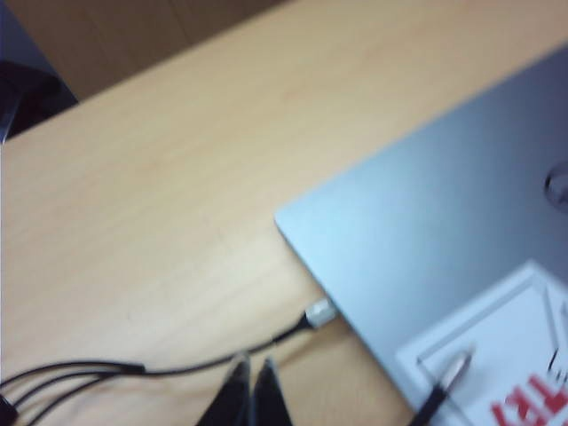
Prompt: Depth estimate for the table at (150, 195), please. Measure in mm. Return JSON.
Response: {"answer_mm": 377}

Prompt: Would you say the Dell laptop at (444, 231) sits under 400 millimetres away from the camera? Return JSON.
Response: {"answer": true}

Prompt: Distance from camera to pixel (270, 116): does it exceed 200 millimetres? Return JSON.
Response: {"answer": true}

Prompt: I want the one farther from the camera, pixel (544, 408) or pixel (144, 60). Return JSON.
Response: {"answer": "pixel (144, 60)"}

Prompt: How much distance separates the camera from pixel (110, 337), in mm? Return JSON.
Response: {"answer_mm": 284}

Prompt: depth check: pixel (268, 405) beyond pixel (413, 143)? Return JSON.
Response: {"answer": false}

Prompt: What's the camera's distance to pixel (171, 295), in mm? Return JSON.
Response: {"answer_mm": 294}

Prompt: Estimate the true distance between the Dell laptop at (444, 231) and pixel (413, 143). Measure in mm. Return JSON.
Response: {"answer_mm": 85}

